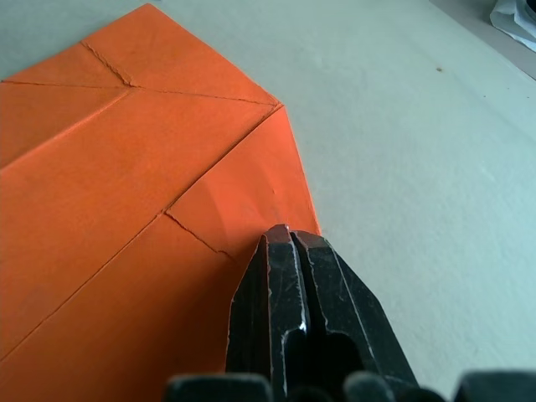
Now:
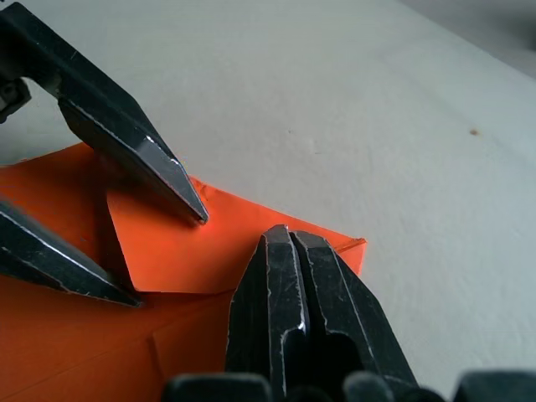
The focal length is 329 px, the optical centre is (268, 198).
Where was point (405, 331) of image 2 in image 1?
[393, 182]
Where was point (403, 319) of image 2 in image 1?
[391, 175]
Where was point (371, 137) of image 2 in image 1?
[364, 59]
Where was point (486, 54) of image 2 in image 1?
[451, 12]
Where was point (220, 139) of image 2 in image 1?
[245, 43]
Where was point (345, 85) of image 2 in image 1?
[343, 18]
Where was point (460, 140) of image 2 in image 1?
[430, 69]
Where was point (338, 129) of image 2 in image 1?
[339, 49]
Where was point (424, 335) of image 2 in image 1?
[406, 186]
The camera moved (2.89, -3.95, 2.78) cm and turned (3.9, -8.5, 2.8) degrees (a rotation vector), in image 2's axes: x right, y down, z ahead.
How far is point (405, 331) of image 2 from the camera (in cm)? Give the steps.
In image 1: (393, 182)
Lens distortion: small
Without the rotation = (393, 182) rotated by (-3.9, 8.5, -2.8) degrees = (452, 196)
Parallax in y = 196 − 331 = -135 px
Pixels from centre = 196 − 198 = -2 px
Depth = (focal length × move down − pixels from centre × move ahead) / parallax = (329 × (-3.95) − (-2) × 2.78) / (-135) = (-1299.55 − (-5.56)) / (-135) = -1293.99 / (-135) = 9.6 cm
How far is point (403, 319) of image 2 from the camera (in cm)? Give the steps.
In image 1: (391, 175)
Lens distortion: small
Without the rotation = (391, 175) rotated by (-3.9, 8.5, -2.8) degrees = (449, 189)
Parallax in y = 189 − 319 = -130 px
Pixels from centre = 189 − 198 = -9 px
Depth = (focal length × move down − pixels from centre × move ahead) / parallax = (329 × (-3.95) − (-9) × 2.78) / (-130) = (-1299.55 − (-25.02)) / (-130) = -1274.53 / (-130) = 9.8 cm
